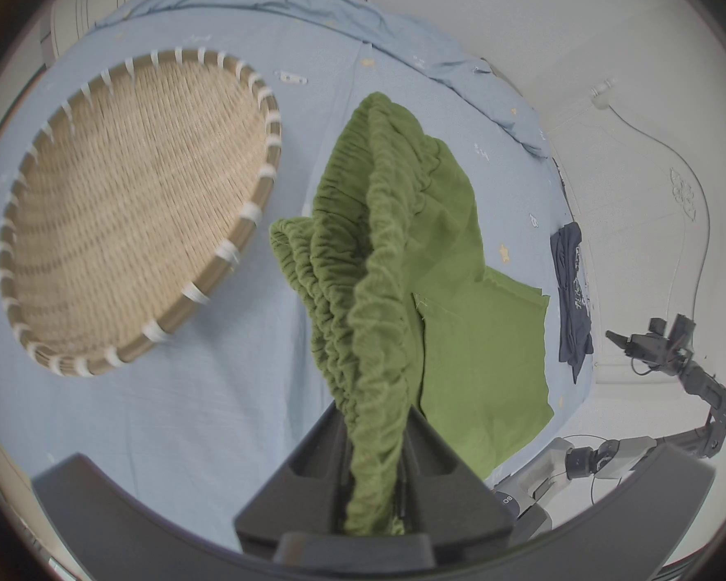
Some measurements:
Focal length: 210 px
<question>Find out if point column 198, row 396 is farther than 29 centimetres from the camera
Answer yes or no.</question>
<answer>No.</answer>
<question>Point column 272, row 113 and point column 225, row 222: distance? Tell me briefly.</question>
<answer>Best guess: 9.5 centimetres.</answer>
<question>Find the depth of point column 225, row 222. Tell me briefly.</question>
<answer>Looks like 15.8 centimetres.</answer>
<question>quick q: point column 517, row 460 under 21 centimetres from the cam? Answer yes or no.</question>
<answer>No.</answer>
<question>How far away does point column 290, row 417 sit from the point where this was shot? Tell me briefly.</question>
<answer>Approximately 16.6 centimetres.</answer>
